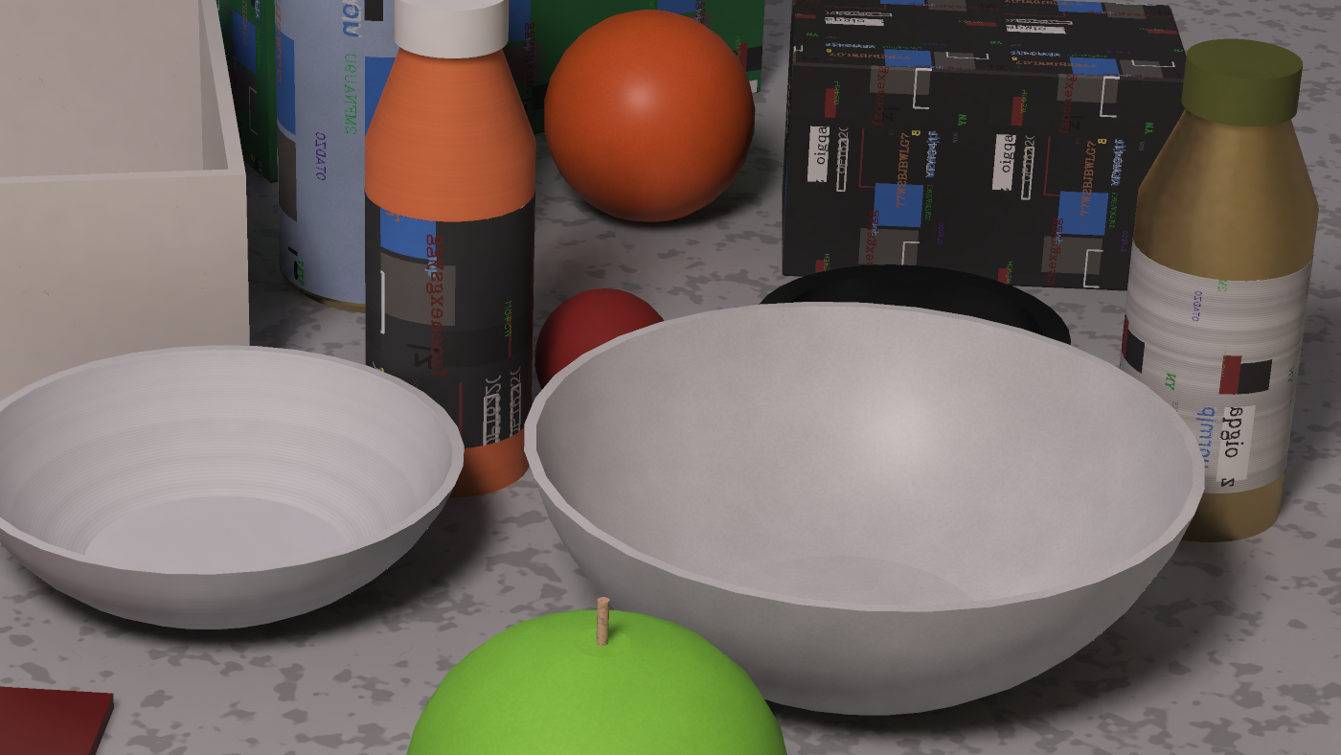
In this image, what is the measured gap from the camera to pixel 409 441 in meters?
0.879

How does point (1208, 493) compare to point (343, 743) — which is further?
point (1208, 493)

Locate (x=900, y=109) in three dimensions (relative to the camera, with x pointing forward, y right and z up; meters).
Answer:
(1.020, 0.071, 0.082)

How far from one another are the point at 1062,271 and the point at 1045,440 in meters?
0.176

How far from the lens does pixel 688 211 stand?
1066 millimetres

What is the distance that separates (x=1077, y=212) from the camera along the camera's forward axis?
1033 mm

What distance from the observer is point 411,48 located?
0.860 metres

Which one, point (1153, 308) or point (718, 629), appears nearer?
point (718, 629)

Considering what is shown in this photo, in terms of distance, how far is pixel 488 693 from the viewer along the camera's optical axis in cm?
67.9

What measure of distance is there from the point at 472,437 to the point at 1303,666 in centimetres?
22.9

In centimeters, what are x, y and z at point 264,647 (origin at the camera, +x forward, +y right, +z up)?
(82.9, -10.1, -6.7)

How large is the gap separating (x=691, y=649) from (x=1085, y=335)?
1.156 ft

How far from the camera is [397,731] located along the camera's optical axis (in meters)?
0.796

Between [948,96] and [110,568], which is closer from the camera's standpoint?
[110,568]

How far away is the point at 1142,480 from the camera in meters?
0.843

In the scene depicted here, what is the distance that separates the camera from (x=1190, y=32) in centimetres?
126.7

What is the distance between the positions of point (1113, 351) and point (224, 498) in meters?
0.281
